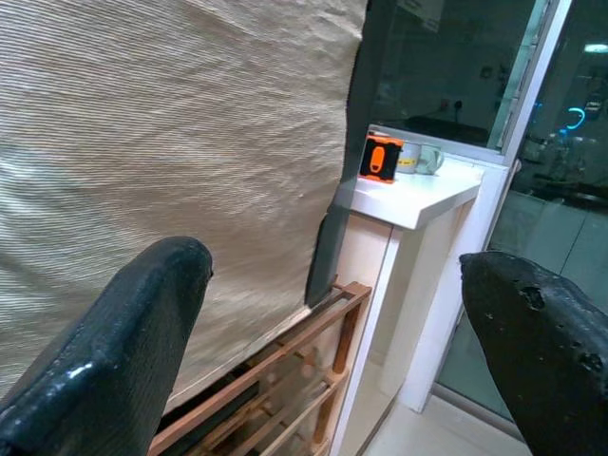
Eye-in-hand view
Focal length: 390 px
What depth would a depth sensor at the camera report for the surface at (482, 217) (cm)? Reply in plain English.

Around 97.7 cm.

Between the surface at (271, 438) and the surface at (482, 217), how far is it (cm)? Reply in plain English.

It's about 72.9 cm.

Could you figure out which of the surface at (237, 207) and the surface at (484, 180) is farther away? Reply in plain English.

The surface at (484, 180) is the more distant one.

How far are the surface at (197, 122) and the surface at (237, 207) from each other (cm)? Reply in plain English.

Best guess: 8.1 cm.

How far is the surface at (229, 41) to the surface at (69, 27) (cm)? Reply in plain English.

Just about 9.7 cm.

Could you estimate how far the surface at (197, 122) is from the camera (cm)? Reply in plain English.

Roughly 25.4 cm from the viewpoint.

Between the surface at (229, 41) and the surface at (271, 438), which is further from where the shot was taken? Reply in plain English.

I think the surface at (271, 438).

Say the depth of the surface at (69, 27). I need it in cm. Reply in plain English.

About 18.5 cm from the camera.

